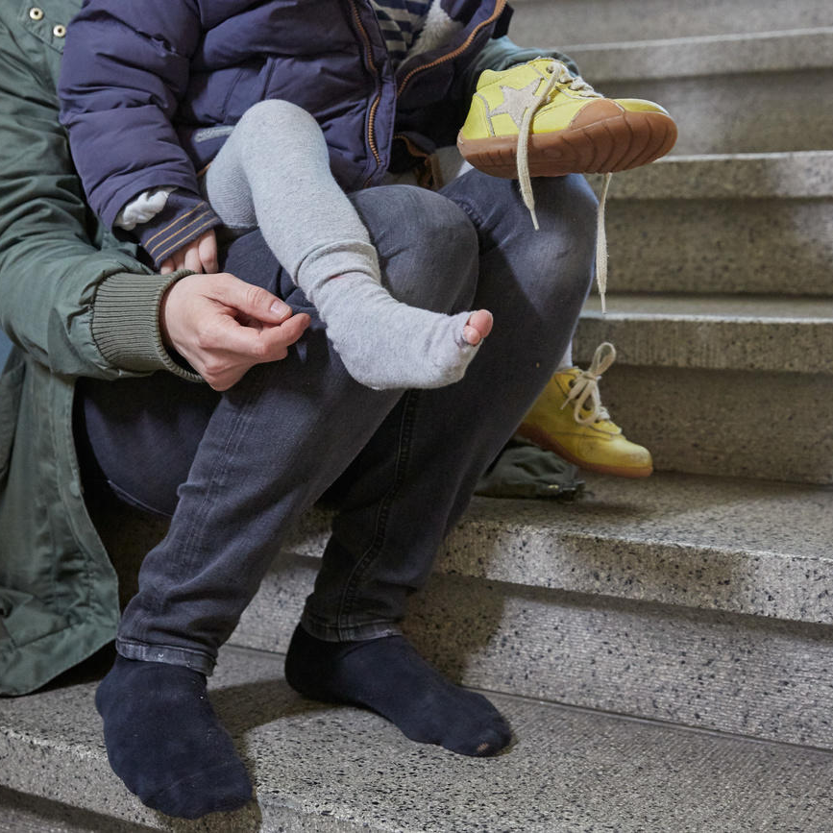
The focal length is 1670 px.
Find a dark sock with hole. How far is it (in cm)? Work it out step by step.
Pixel: (396, 690)
Endpoints: (290, 647), (510, 737)
Size in pixels = sqrt((510 - 290)^2 + (737 - 647)^2) = 238 px
Actual size: about 21.1 cm
Depth = focal length * actual size / size in pixels = 1670 * 21.1 / 238 = 148.1 cm
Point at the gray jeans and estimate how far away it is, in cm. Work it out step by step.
Pixel: (342, 422)
Endpoints: (117, 640), (593, 194)
Size in pixels = sqrt((593 - 117)^2 + (640 - 194)^2) = 652 px
Actual size: about 56.9 cm
Depth = focal length * actual size / size in pixels = 1670 * 56.9 / 652 = 145.7 cm
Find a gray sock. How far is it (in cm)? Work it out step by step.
Pixel: (330, 251)
Endpoints: (236, 126), (434, 386)
Size in pixels = sqrt((434 - 236)^2 + (386 - 126)^2) = 327 px
Actual size: about 25.7 cm
Depth = focal length * actual size / size in pixels = 1670 * 25.7 / 327 = 131.3 cm
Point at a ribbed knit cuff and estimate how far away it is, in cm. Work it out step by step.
Pixel: (134, 323)
Endpoints: (118, 273), (152, 370)
Size in pixels = sqrt((152 - 118)^2 + (370 - 273)^2) = 103 px
Actual size: about 8.6 cm
Depth = focal length * actual size / size in pixels = 1670 * 8.6 / 103 = 139.4 cm
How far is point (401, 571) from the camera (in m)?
1.508
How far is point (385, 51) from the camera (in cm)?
149.8
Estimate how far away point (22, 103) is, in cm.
159.2
